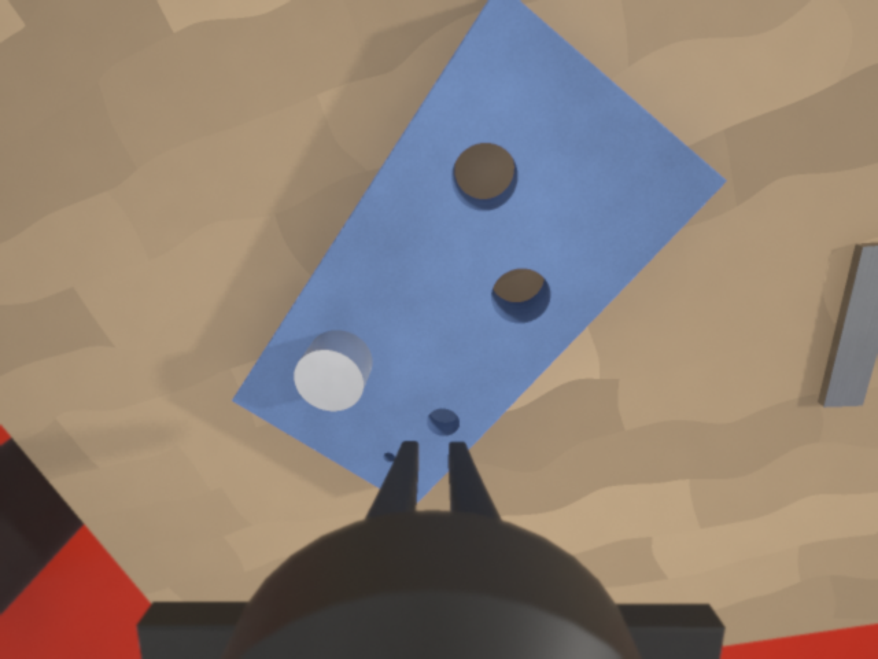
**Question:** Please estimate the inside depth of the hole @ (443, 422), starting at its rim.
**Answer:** 1 cm

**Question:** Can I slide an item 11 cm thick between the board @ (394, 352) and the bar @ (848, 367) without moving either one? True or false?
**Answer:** false

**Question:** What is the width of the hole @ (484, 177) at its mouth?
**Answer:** 2 cm

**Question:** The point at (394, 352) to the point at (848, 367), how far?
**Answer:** 17 cm

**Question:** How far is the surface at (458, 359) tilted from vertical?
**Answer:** 90 degrees

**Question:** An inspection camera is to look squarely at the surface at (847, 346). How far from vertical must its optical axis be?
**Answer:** 1 degree

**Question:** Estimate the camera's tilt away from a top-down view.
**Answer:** 25 degrees

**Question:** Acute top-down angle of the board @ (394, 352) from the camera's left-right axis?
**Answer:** 54 degrees

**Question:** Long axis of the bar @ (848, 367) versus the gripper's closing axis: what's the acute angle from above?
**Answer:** 83 degrees

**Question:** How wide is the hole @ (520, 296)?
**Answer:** 2 cm

